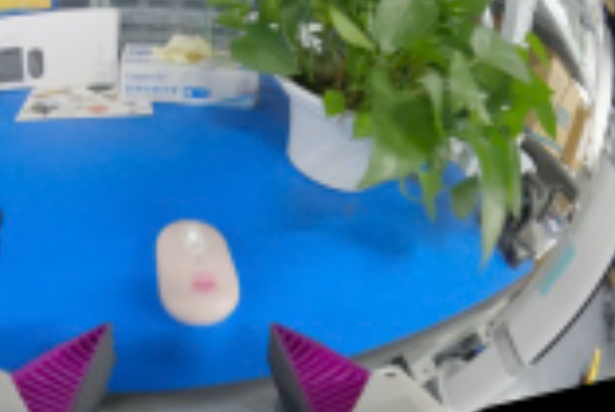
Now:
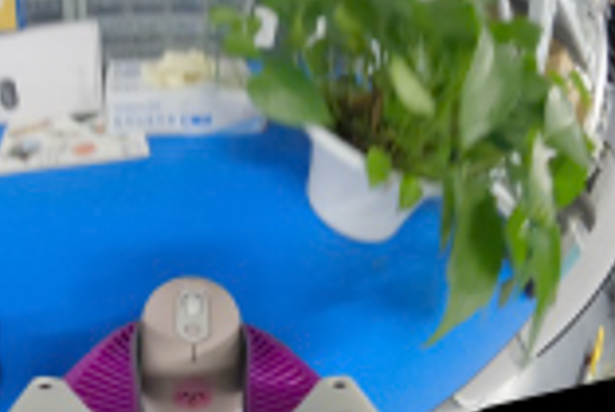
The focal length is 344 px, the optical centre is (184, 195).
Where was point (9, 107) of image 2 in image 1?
[36, 75]
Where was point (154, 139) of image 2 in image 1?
[159, 105]
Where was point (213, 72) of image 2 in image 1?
[212, 53]
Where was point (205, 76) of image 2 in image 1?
[206, 57]
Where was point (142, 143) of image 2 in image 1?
[148, 107]
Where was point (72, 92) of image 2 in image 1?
[92, 65]
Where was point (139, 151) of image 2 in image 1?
[144, 111]
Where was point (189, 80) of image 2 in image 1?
[192, 59]
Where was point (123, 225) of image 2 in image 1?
[124, 159]
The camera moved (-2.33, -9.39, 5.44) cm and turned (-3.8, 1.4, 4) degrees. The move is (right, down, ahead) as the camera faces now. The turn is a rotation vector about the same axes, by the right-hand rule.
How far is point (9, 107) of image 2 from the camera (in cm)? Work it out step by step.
Match in image 1: (36, 75)
Lens distortion: too large to triangulate
Estimated depth ≈ 47.2 cm
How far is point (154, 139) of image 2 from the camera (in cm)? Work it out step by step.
Match in image 1: (159, 105)
Lens distortion: small
Corrected for the turn = (159, 105) rotated by (3.8, -1.4, -4) degrees = (143, 82)
Disparity in y = 82 - 139 = -57 px
Pixels from centre = 82 - 195 = -113 px
Depth = (focal length * move down - pixels from centre * move ahead) / disparity = (344 * (-9.39) - (-113) * 5.44) / (-57) = (-3230.16 - (-614.72)) / (-57) = -2615.44 / (-57) = 45.9 cm
